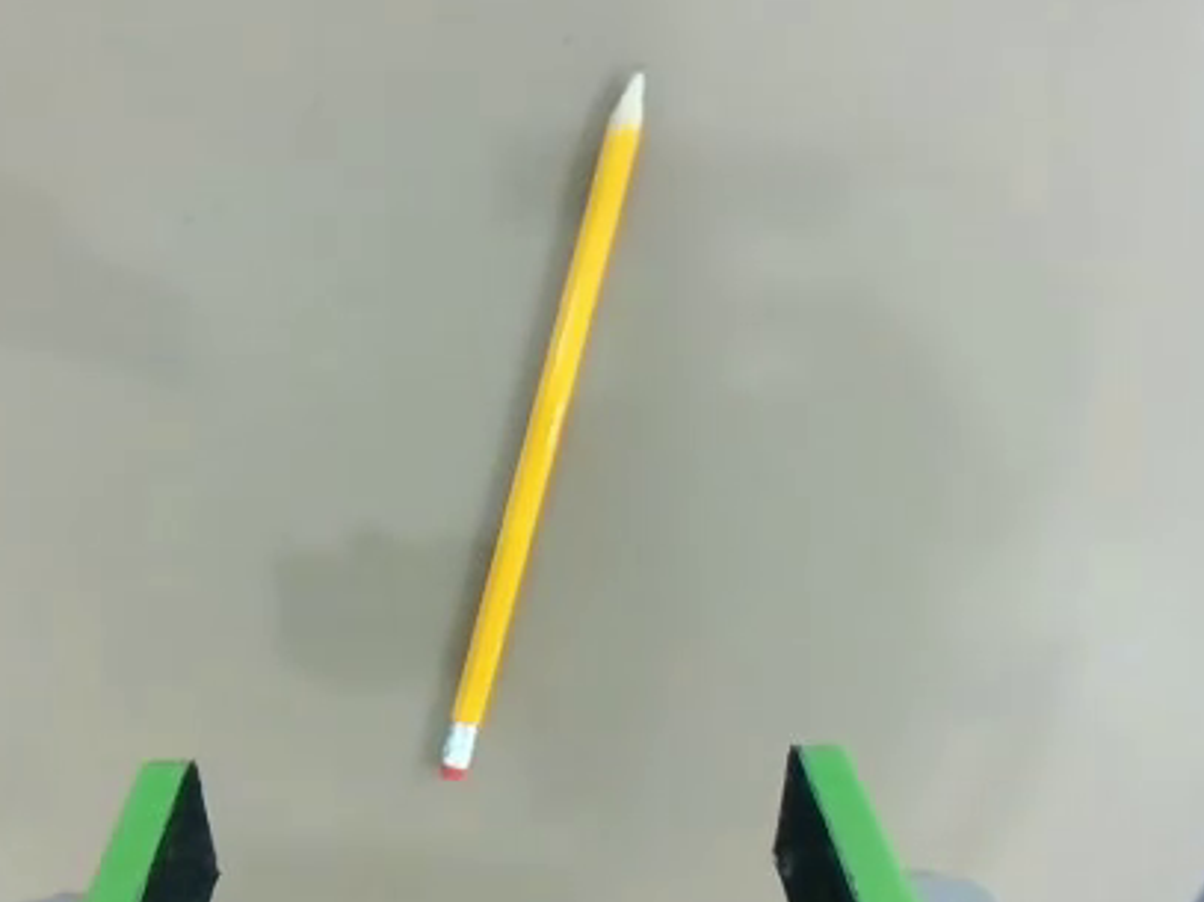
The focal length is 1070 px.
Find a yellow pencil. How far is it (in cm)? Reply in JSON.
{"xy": [628, 122], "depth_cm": 23.9}
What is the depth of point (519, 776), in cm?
28.1
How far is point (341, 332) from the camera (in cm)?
25.2
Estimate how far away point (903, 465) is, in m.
0.269
